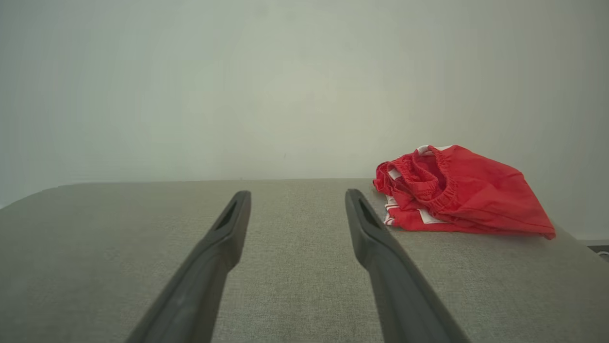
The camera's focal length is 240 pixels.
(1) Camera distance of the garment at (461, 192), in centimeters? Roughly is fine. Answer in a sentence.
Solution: The camera is separated from the garment at (461, 192) by 30 centimeters.
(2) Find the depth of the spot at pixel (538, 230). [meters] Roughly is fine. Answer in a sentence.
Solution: The spot at pixel (538, 230) lies at roughly 0.26 meters from the camera.
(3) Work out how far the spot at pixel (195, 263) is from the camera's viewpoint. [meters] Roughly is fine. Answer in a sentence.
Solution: Along the camera's viewing axis, the spot at pixel (195, 263) is 0.07 meters out.
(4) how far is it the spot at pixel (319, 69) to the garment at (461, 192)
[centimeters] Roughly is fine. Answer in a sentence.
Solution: The vector from the spot at pixel (319, 69) to the garment at (461, 192) has a length of 39 centimeters.
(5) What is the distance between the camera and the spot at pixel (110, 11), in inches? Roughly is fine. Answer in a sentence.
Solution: In this image, the depth of the spot at pixel (110, 11) is roughly 21 inches.
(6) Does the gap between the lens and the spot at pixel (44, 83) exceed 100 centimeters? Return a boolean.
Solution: false
